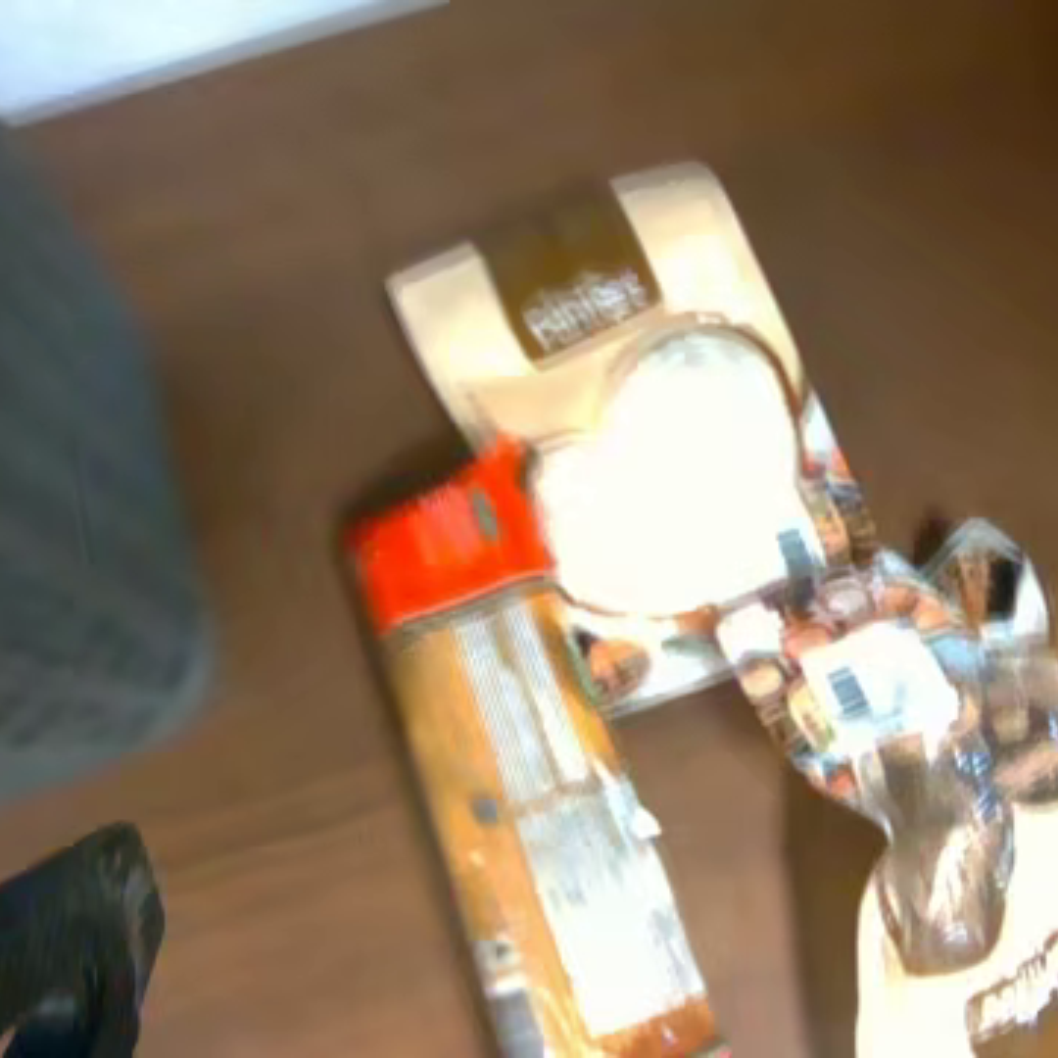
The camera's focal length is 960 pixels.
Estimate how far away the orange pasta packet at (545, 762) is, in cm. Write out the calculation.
Actual size ≈ 7.7 cm
Endpoints: (421, 800), (612, 743)
Size in pixels = √((612 - 421)² + (800 - 743)²) = 199 px
Distance = focal length · actual size / size in pixels = 960 · 7.7 / 199 = 37.1 cm
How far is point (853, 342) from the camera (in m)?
0.459
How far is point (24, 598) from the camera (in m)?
0.267
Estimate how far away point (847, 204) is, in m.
0.483
